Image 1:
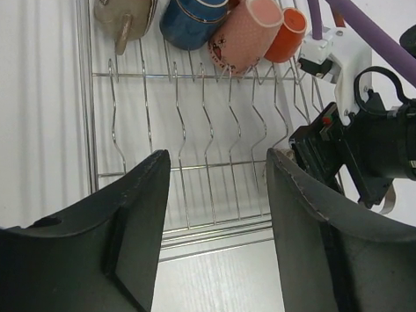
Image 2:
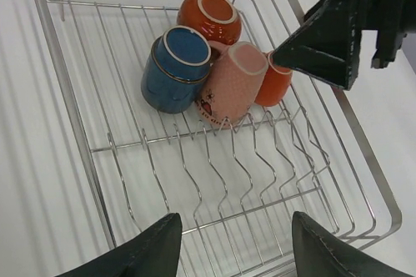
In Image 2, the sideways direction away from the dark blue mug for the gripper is right.
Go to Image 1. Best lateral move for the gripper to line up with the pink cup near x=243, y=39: right.
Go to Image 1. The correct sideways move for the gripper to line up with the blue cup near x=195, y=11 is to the left.
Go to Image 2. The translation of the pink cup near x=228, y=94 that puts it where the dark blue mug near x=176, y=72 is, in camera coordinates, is 2 inches to the left, 1 inch up and 1 inch back.
